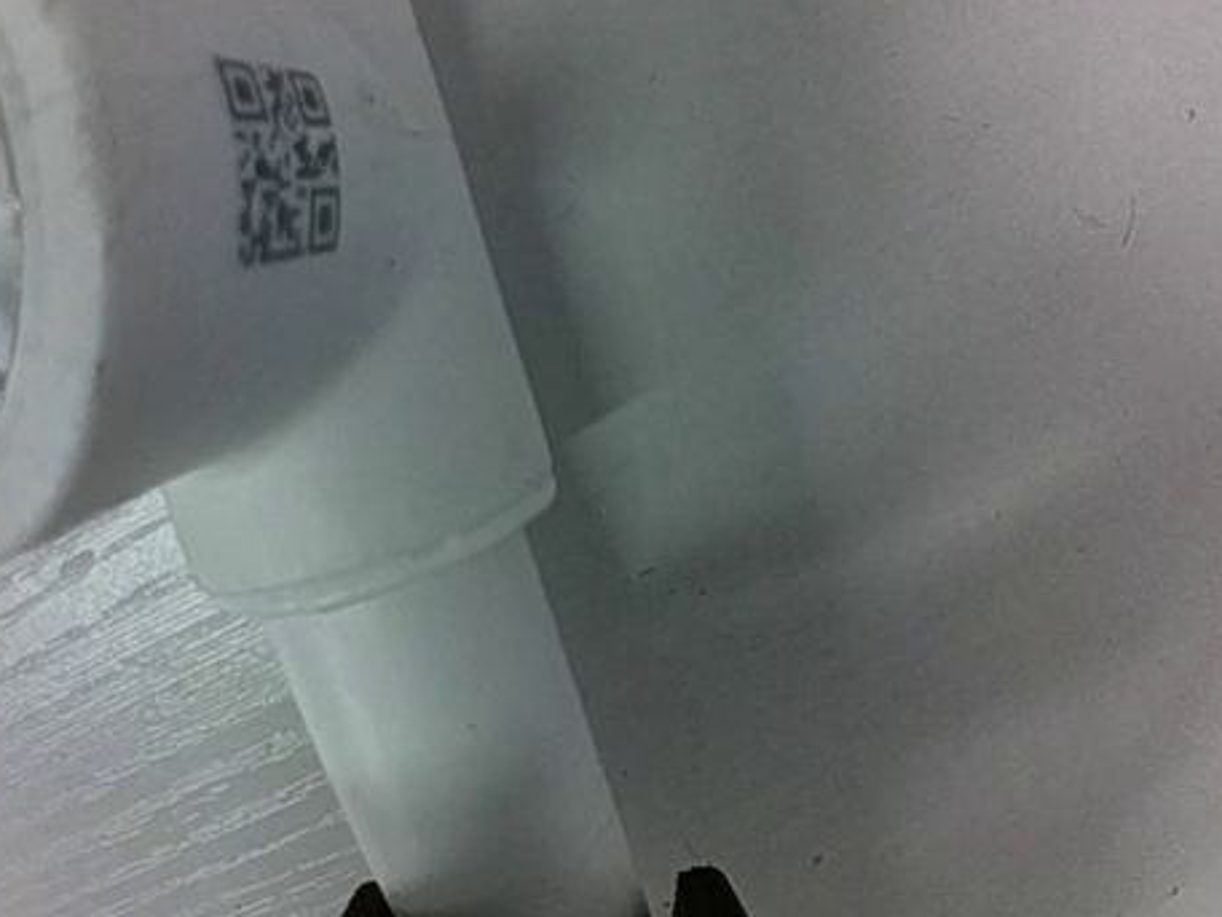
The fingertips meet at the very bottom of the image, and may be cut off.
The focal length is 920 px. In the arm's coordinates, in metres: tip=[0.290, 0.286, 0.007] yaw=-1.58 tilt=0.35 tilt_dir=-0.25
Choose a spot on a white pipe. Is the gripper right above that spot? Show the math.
White pipe: at (435, 687)
Spot straight below the gripper: (564, 908)
Offset right in the picture ≈ -0.012 m
Offset up in the picture ≈ 0.035 m
Picture right, in the arm's axes = (cos(yaw), sin(yaw)) = (cos(-1.58), sin(-1.58)) = (-0.009, -1.000)
Picture up, in the arm's axes = (-sin(yaw), cos(yaw)) = (1.000, -0.009)
Move = offset right * picture right + offset up * picture up = -0.012 * (-0.009, -1.000) + 0.035 * (1.000, -0.009) = (0.035, 0.012) m
Goal = tip + move = (0.290, 0.286) + (0.035, 0.012) = (0.325, 0.298) m
Length of the move = sqrt(0.035^2 + 0.012^2) = 0.037 m
Lined up (within 0.02 m)? 0.037 >= 0.02, so no
